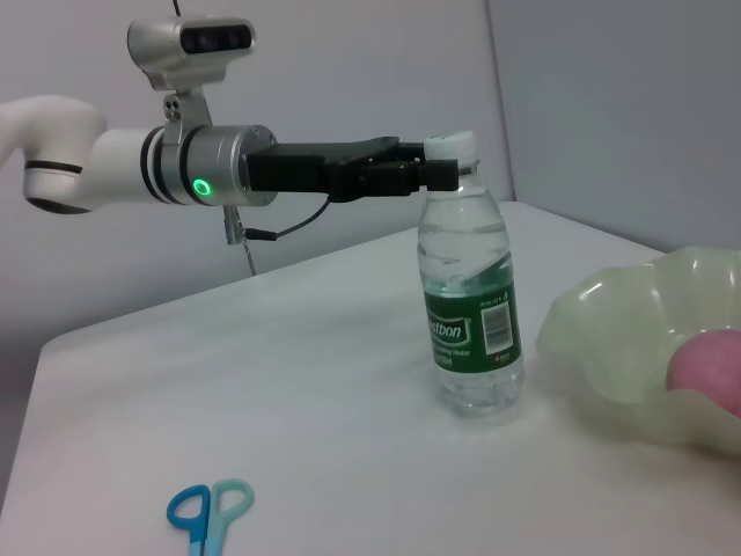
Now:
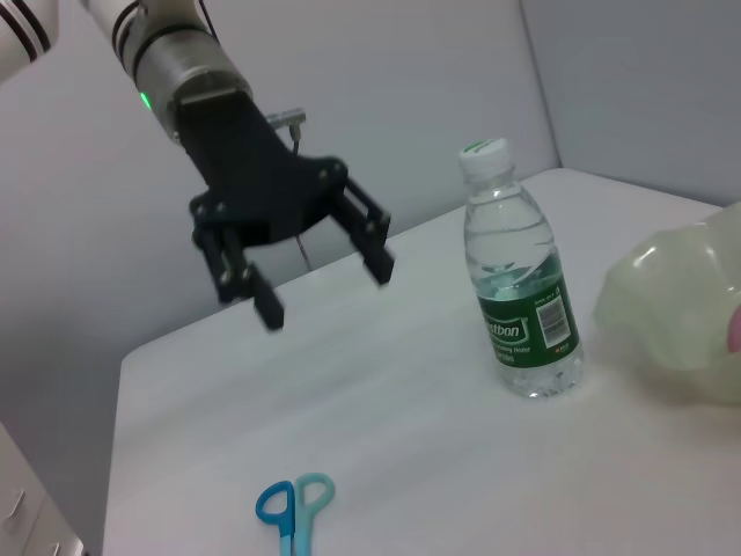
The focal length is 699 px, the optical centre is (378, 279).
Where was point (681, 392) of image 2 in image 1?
[616, 427]
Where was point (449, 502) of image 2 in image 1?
[373, 519]
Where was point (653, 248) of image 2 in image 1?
[600, 283]
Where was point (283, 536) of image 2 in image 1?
[193, 542]
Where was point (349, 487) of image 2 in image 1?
[269, 496]
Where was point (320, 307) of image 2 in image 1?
[260, 312]
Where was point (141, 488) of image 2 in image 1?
[46, 480]
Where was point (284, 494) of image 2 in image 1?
[199, 498]
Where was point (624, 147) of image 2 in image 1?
[579, 187]
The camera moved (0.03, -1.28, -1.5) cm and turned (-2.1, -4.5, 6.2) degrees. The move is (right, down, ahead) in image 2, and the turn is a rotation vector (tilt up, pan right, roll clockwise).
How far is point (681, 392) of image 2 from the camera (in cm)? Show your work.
Match in image 1: (616, 427)
Lens distortion: small
With the camera's turn undone = (616, 427) rotated by (2.1, 4.5, -6.2) degrees = (691, 375)
Shift in y = 375 − 392 = -17 px
Pixels from centre = 375 − 279 = 96 px
Depth = (focal length × move down − pixels from centre × move ahead) / shift = (699 × (-1.28) − 96 × (-1.5)) / (-17) = (-894.72 − (-144)) / (-17) = -750.72 / (-17) = 44.2 cm
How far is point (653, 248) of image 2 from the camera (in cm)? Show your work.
Match in image 1: (600, 283)
Lens distortion: small
With the camera's turn undone = (600, 283) rotated by (2.1, 4.5, -6.2) degrees = (660, 229)
Shift in y = 229 − 248 = -19 px
Pixels from centre = 229 − 279 = -50 px
Depth = (focal length × move down − pixels from centre × move ahead) / shift = (699 × (-1.28) − (-50) × (-1.5)) / (-19) = (-894.72 − 75) / (-19) = -969.72 / (-19) = 51.0 cm
